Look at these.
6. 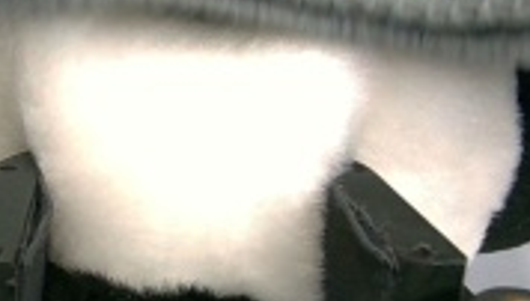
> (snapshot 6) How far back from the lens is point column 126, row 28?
10.9 cm
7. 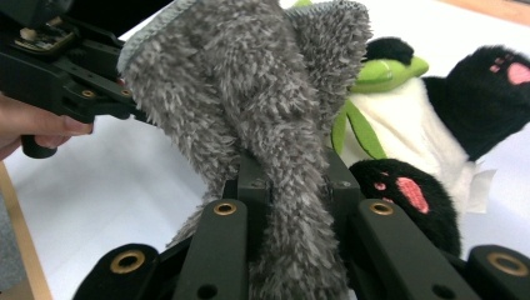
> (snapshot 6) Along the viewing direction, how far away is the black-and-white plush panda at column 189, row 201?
10.9 cm
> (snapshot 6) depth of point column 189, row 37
11.2 cm
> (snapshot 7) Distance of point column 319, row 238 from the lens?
7.2 cm
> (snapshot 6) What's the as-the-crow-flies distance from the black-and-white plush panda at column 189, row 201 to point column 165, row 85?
2.0 cm
